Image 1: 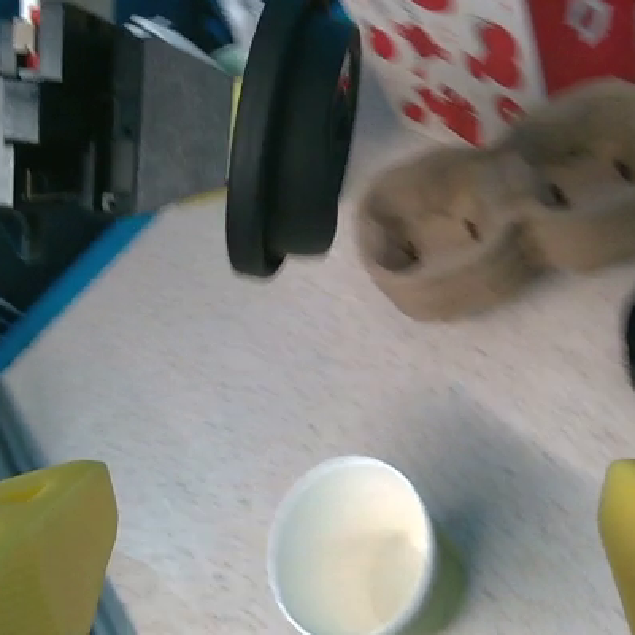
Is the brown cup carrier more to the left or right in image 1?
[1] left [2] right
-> 2
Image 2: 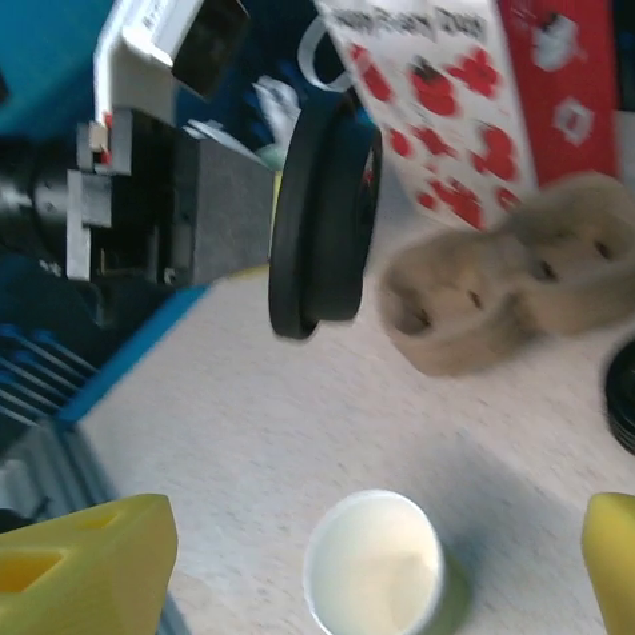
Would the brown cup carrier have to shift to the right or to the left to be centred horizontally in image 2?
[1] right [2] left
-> 2
